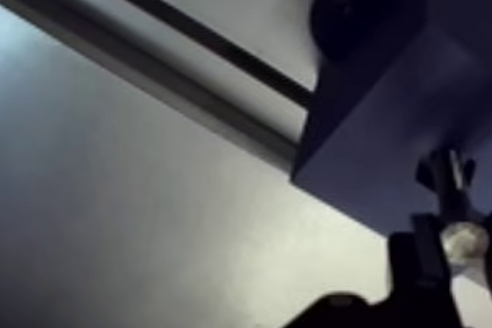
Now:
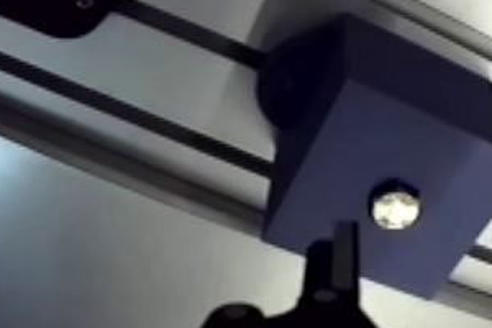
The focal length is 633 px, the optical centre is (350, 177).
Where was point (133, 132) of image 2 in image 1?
[160, 29]
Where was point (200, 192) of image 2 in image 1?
[222, 106]
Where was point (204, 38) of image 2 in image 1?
out of view
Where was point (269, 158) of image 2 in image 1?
[310, 87]
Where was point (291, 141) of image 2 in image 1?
[338, 74]
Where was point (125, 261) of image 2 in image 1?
[127, 166]
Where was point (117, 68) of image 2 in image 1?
out of view
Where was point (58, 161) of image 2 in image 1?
[72, 49]
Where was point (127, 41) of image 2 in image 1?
out of view
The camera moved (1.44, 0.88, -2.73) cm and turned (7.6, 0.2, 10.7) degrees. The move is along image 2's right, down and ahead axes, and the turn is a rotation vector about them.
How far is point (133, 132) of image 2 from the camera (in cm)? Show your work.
Match in image 1: (160, 29)
Lens distortion: too large to triangulate
Depth by eye ≈ 28.9 cm
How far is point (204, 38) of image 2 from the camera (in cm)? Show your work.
Match in image 1: out of view, so can't triangulate
Depth by eye ≈ 27.0 cm
